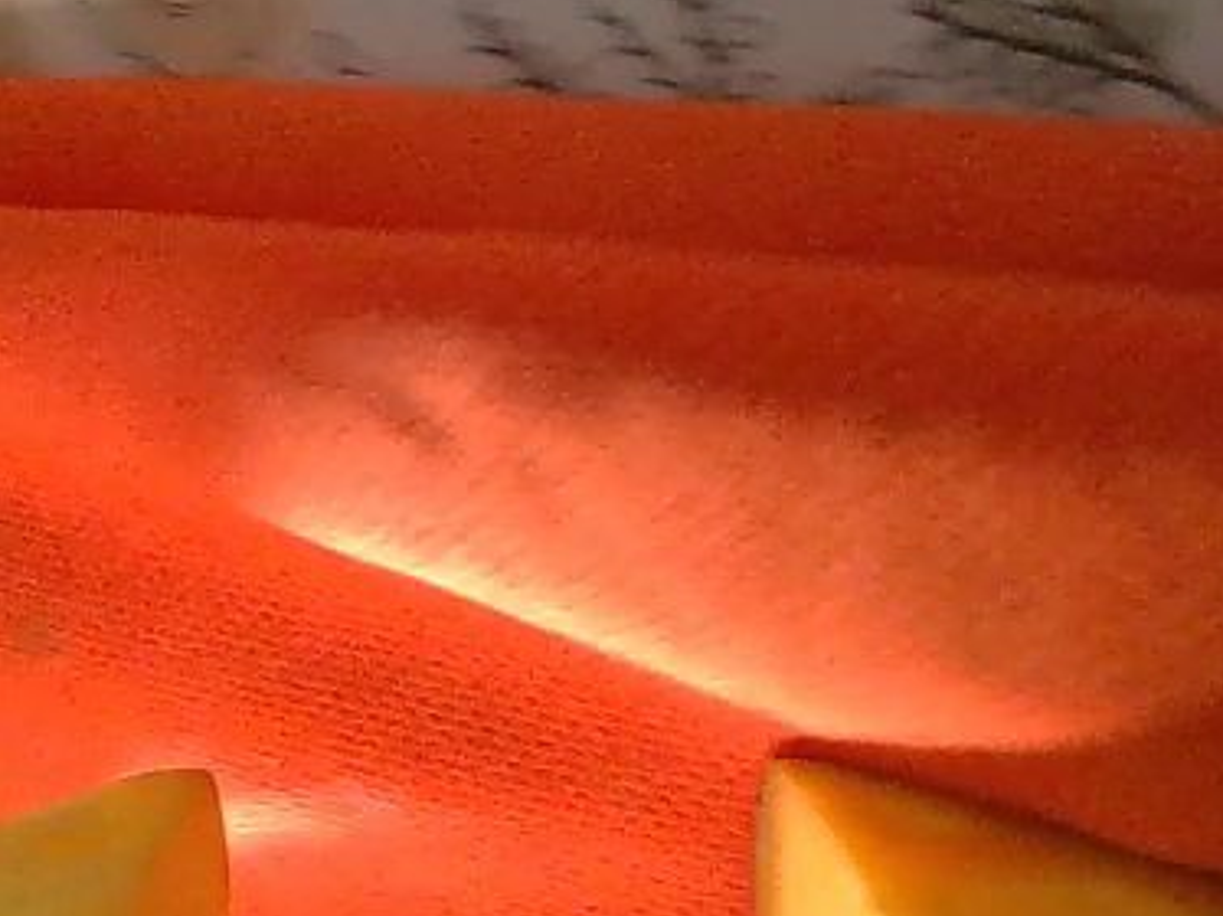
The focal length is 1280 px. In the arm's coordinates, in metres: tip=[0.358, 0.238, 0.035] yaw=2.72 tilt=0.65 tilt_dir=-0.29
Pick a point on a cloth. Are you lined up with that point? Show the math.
Cloth: at (534, 538)
Spot straight below the gripper: (571, 737)
Offset right in the picture ≈ -0.001 m
Offset up in the picture ≈ 0.022 m
Picture right, in the arm's axes = (cos(yaw), sin(yaw)) = (cos(2.72), sin(2.72)) = (-0.912, 0.409)
Picture up, in the arm's axes = (-sin(yaw), cos(yaw)) = (-0.409, -0.912)
Move = offset right · picture right + offset up · picture up = -0.001 · (-0.912, 0.409) + 0.022 · (-0.409, -0.912) = (-0.008, -0.020) m
Target = tip + move = (0.358, 0.238) + (-0.008, -0.020) = (0.350, 0.218) m
Length of the move = √((-0.008)² + (-0.020)²) = 0.022 m
Lined up (within 0.02 m)? 0.022 ≥ 0.02, so no
